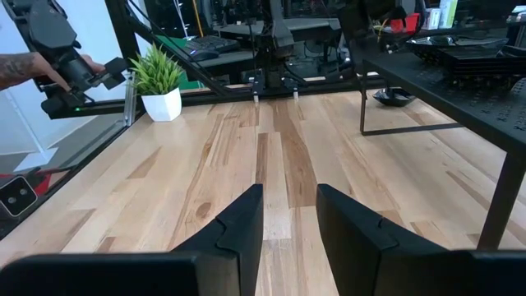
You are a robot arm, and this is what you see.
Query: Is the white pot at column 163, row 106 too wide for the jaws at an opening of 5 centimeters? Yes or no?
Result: yes
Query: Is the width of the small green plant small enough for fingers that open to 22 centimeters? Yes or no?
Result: yes
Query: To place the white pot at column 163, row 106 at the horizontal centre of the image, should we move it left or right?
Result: right
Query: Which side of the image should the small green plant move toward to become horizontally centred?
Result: right
